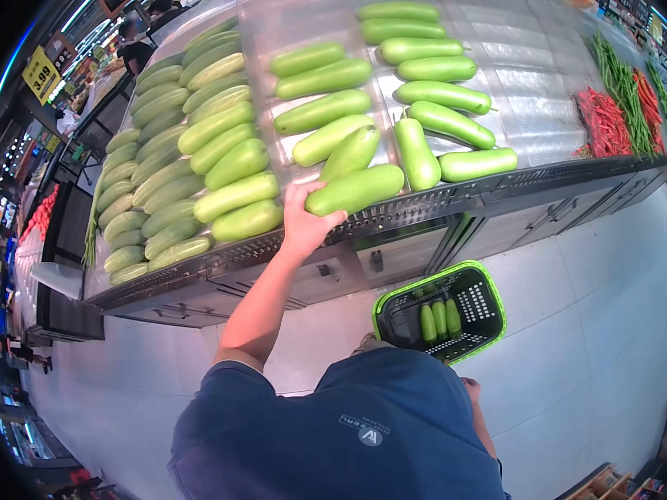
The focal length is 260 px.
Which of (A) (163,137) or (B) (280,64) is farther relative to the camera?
(A) (163,137)

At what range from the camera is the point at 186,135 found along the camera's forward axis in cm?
55.3

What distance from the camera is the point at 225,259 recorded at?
0.67 metres

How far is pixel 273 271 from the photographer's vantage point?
403mm

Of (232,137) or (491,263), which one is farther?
(491,263)

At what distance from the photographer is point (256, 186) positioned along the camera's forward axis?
54.1cm

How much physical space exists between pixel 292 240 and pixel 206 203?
301mm

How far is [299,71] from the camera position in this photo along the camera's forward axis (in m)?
0.49

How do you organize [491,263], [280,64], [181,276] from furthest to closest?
[491,263]
[181,276]
[280,64]

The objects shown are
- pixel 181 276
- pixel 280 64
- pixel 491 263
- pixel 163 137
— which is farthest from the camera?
pixel 491 263

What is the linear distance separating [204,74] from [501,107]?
2.705ft

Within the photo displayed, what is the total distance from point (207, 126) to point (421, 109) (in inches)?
20.77

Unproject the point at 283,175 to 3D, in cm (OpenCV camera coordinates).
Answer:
(-12.3, -18.2, 59.9)

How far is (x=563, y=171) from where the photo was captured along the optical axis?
20.55 inches

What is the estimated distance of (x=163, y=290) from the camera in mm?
755

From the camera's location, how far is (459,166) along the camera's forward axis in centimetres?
51.2

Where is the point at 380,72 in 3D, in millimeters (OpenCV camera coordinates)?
(112, -471, 546)

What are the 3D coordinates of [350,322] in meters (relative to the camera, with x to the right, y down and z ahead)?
(0.098, 0.423, 1.457)

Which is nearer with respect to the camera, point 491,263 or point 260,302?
point 260,302

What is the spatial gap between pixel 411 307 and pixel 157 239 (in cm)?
122.7

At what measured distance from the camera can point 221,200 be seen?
550mm

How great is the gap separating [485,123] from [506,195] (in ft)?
0.71

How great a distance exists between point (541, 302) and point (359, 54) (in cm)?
170.8
